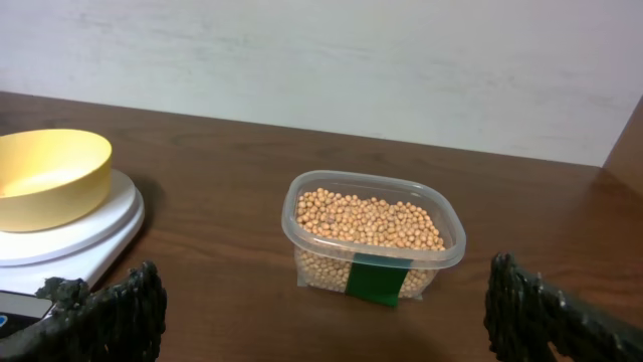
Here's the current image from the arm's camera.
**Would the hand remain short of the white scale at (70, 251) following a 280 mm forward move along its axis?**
No

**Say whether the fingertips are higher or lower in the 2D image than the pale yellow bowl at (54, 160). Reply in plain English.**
In the 2D image, the fingertips appear lower than the pale yellow bowl at (54, 160).

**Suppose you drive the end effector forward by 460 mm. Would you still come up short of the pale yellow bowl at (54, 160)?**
No

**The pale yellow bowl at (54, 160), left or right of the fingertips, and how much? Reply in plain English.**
To line the gripper up with the pale yellow bowl at (54, 160), it needs to move 266 mm to the left.

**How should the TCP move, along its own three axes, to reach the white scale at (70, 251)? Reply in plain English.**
The fingertips will meet the white scale at (70, 251) after a gripper-frame move of 206 mm to the left, 94 mm down and 145 mm forward.

